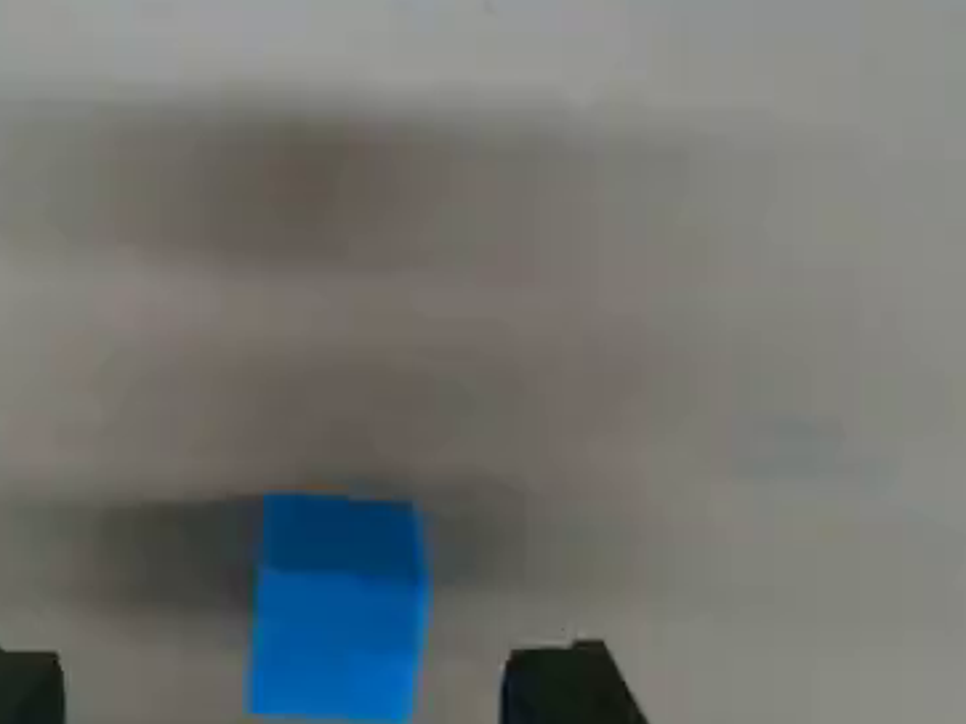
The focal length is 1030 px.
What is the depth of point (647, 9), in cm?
20.9
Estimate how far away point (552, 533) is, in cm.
24.7
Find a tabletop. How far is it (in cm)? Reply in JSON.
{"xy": [775, 302], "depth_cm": 23.1}
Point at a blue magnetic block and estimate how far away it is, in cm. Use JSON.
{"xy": [336, 608], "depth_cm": 20.8}
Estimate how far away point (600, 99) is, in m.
0.215
